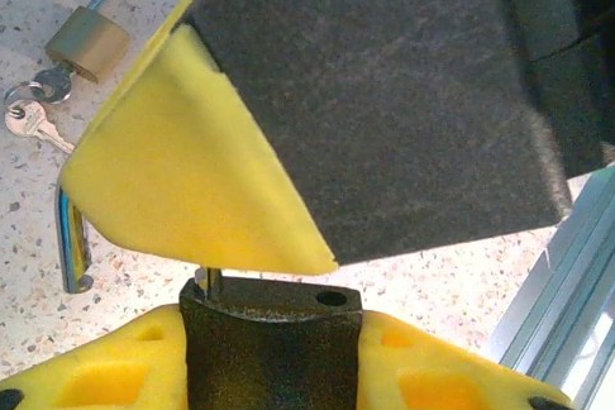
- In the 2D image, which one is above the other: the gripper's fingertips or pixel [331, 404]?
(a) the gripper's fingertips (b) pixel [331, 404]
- a
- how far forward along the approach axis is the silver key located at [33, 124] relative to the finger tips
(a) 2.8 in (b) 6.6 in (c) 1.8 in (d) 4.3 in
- d
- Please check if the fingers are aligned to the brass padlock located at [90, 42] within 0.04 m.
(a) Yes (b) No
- b
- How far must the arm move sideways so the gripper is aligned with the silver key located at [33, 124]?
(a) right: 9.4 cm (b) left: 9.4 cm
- b
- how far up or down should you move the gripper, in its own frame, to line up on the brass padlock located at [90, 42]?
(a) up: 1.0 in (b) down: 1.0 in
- a
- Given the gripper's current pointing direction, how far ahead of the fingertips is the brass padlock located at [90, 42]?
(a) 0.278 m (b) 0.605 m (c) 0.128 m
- c
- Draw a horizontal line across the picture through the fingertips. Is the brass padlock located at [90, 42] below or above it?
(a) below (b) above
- b
